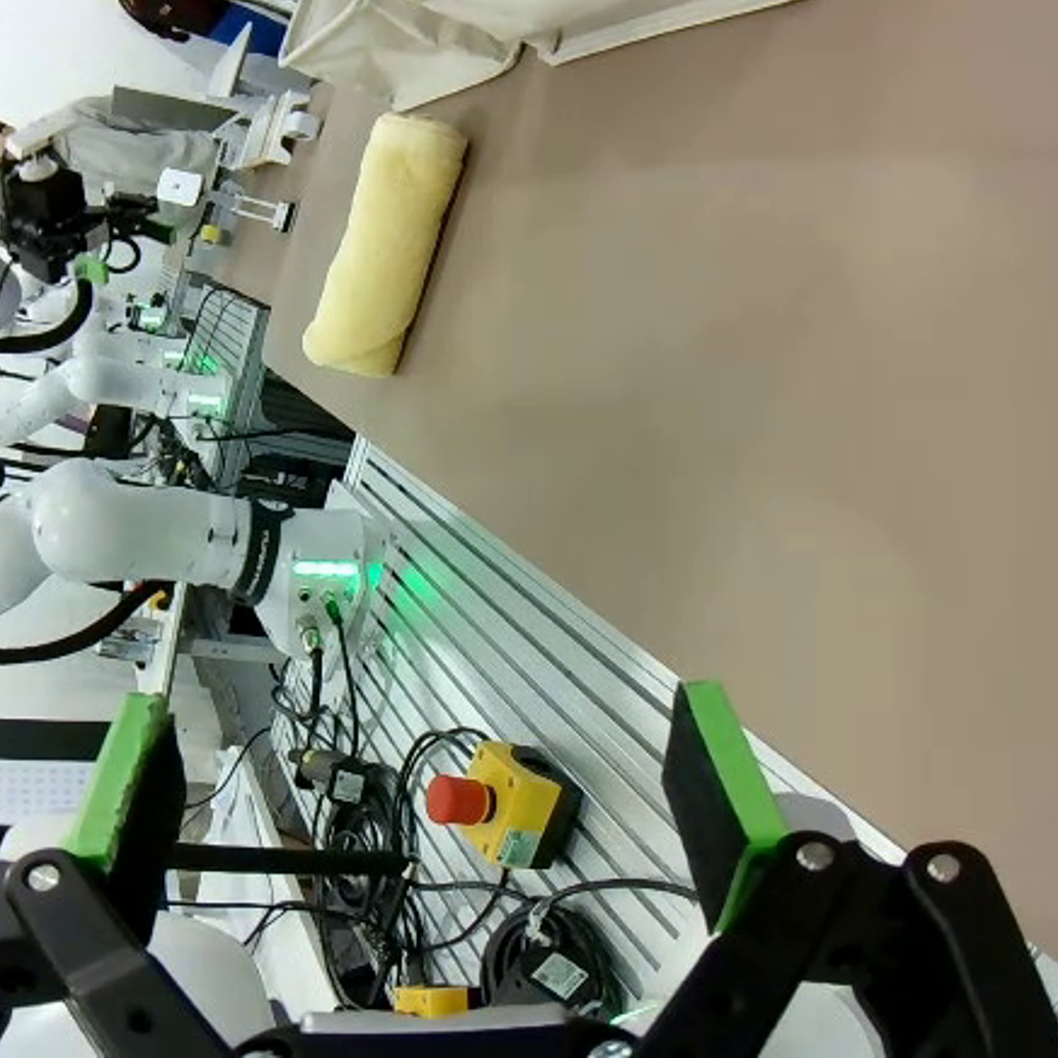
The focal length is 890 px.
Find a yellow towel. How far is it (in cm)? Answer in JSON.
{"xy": [386, 243], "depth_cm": 66.3}
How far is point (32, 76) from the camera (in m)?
4.469
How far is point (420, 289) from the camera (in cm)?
69.3
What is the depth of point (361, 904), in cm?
87.0
